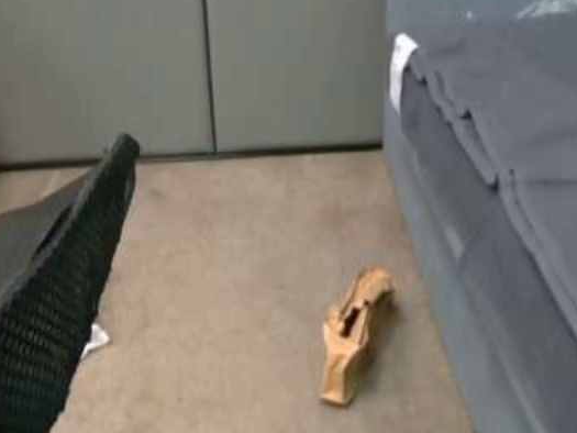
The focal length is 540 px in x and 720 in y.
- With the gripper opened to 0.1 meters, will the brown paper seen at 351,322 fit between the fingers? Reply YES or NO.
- YES
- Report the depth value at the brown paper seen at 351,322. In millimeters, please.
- Somewhere near 731 millimeters.
